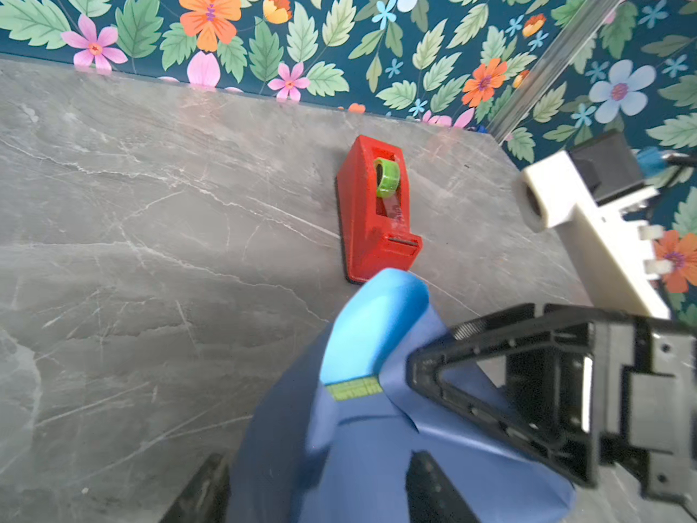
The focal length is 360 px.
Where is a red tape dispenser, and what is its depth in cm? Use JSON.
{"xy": [380, 245], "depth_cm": 33.9}
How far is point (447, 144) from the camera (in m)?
0.641
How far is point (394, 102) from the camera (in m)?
0.638
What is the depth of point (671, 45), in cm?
53.7
